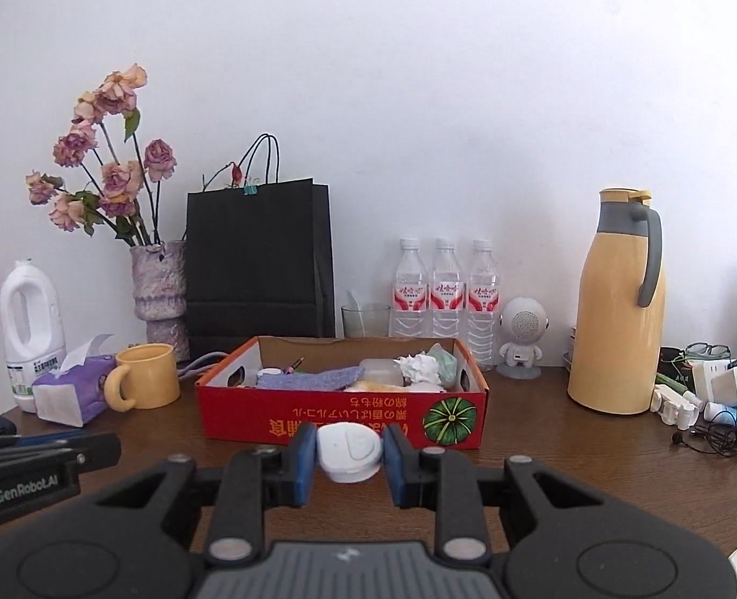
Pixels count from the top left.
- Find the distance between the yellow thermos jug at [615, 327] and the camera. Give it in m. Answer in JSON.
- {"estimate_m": 0.473}
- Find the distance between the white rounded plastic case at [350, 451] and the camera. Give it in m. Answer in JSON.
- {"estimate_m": 0.117}
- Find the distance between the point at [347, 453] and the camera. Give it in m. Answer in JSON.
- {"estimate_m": 0.117}
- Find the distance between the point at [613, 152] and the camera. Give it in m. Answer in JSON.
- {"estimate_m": 0.630}
